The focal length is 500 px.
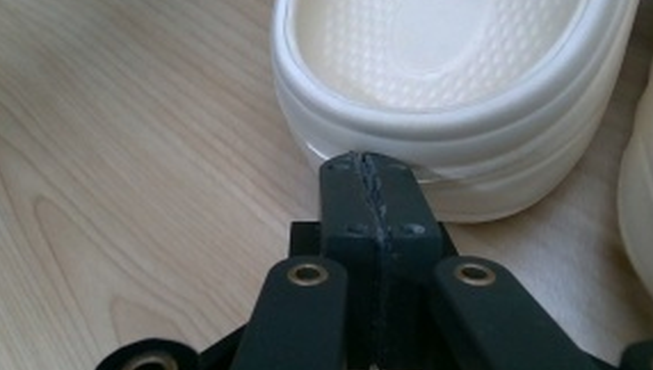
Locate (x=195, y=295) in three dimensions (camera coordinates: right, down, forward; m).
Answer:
(-0.041, 0.034, 0.154)

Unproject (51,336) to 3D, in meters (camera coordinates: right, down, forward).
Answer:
(-0.089, 0.049, 0.160)

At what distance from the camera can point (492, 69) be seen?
0.111 m

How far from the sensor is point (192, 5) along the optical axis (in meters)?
0.213

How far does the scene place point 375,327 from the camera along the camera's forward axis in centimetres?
8.4

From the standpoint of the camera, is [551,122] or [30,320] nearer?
[551,122]

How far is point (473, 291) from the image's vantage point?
0.071 metres

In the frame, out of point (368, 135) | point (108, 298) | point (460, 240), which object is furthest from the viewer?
point (108, 298)

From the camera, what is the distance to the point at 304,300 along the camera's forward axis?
0.069 meters

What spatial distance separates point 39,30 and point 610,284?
0.255 meters

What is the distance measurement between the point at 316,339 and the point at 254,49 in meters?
0.153

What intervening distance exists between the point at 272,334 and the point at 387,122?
51 mm

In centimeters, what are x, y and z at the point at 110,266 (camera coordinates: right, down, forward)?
(-7.3, 2.7, 16.6)

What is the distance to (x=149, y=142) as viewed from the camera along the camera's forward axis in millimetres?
185

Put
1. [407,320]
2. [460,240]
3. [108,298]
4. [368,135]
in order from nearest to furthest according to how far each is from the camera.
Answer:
1. [407,320]
2. [368,135]
3. [460,240]
4. [108,298]

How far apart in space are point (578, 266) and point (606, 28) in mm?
65

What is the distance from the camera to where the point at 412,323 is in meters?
0.082

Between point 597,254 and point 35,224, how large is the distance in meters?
0.186

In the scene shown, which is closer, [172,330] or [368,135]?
[368,135]

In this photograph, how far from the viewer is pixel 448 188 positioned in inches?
4.29

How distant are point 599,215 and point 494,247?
0.096 ft

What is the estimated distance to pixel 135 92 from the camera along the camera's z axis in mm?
199

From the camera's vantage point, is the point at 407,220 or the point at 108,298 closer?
the point at 407,220
